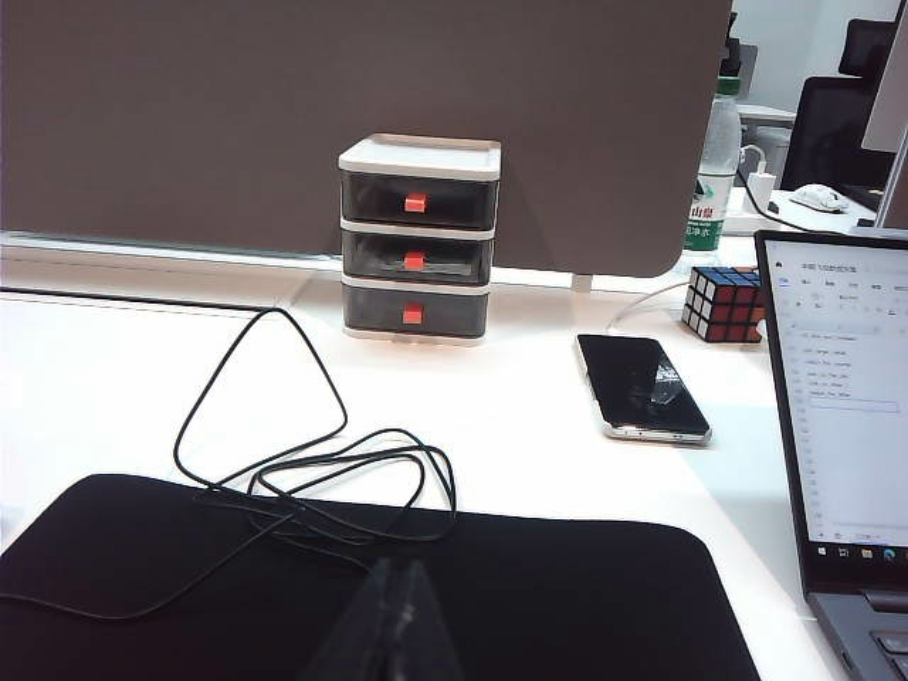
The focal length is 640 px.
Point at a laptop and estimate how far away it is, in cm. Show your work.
Position in the image: (837, 290)
Edges: (831, 236), (831, 644)
Size in the image = 644 - 236 = 408 px
Actual size ≈ 22.9 cm
Distance = focal length × actual size / size in the image = 640 × 22.9 / 408 = 35.9 cm
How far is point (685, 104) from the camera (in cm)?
63.1
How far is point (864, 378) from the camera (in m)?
0.356
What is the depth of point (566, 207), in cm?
67.9
